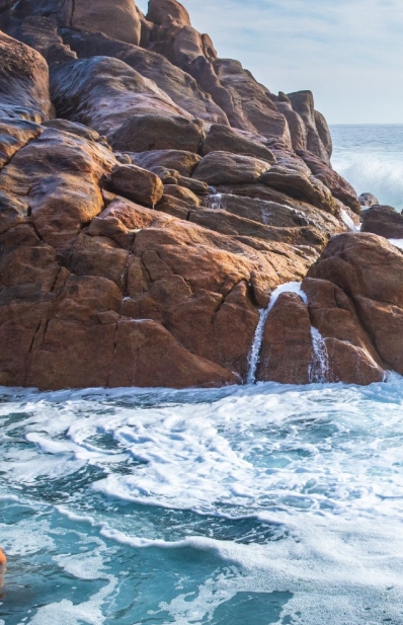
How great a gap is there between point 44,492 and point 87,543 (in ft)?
3.81

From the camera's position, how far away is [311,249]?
44.1ft

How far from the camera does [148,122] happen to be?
16.5m

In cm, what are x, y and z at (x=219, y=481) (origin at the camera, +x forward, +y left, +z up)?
(715, -15, -145)

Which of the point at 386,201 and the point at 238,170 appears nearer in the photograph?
the point at 238,170

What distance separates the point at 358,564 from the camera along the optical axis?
534 cm

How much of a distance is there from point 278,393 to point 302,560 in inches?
178

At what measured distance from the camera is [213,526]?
20.2 ft

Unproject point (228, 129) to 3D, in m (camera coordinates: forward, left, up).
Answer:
(17.08, -0.52, 3.67)

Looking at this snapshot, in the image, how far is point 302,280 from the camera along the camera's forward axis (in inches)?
450

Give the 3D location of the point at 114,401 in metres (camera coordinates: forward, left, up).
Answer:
(9.64, 1.00, -1.03)

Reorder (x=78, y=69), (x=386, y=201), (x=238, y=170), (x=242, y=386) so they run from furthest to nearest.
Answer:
1. (x=386, y=201)
2. (x=78, y=69)
3. (x=238, y=170)
4. (x=242, y=386)

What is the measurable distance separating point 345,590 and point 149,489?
7.73 ft

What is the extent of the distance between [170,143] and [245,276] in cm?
605

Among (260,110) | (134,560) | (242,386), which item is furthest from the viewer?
(260,110)

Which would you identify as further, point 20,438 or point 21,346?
point 21,346

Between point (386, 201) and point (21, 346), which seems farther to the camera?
point (386, 201)

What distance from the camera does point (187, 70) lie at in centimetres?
2778

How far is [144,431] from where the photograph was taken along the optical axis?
336 inches

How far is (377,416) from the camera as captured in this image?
9.06 meters

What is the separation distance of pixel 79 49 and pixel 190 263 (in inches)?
668

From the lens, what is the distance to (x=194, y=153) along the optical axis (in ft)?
52.8

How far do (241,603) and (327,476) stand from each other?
2439 mm
